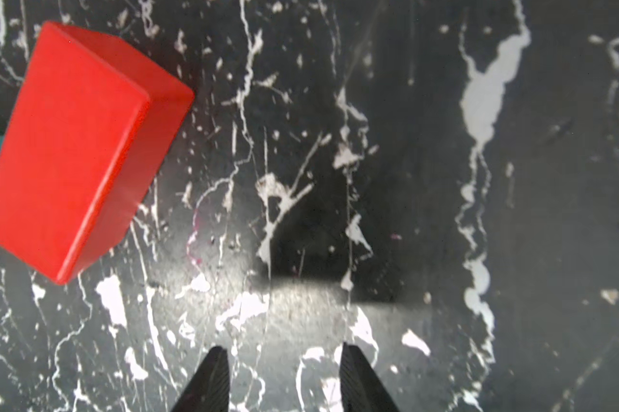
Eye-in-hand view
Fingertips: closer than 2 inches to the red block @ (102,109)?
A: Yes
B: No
B: No
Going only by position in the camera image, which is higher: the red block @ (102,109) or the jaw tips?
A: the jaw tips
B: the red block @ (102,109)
B: the red block @ (102,109)
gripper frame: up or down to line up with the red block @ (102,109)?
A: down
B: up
B: up
